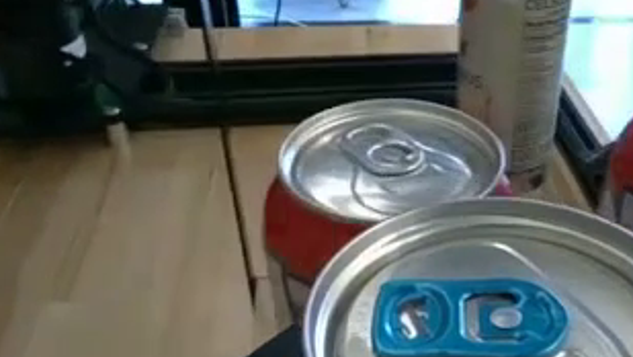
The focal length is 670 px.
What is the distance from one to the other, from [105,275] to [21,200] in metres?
0.101

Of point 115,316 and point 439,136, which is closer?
point 439,136

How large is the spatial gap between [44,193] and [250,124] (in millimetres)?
145

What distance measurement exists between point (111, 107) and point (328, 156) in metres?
0.364

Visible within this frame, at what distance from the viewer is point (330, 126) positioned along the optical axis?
0.175 m

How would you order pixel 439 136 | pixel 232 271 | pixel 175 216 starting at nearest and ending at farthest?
pixel 439 136, pixel 232 271, pixel 175 216

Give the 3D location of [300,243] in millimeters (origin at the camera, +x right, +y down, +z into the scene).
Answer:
(-3, 15, 152)

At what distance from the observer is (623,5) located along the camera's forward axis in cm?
305.9

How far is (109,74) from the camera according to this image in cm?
52.2

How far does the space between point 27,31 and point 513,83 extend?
326 mm

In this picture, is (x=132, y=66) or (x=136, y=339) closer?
(x=136, y=339)

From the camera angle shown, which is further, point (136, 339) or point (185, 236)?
point (185, 236)

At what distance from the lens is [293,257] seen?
0.505ft

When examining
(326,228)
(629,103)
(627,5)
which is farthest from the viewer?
(627,5)

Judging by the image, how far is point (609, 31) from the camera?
9.266 ft

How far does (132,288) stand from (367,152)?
250 millimetres

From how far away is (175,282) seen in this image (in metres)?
0.382

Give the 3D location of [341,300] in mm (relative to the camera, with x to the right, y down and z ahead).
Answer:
(4, 17, 91)

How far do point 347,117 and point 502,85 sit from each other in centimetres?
18.3

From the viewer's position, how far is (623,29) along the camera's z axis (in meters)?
2.840

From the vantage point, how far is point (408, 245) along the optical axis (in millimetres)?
97

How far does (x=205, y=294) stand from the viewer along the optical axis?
37.2 centimetres

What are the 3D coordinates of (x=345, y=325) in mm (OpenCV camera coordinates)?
(4, 19, 88)
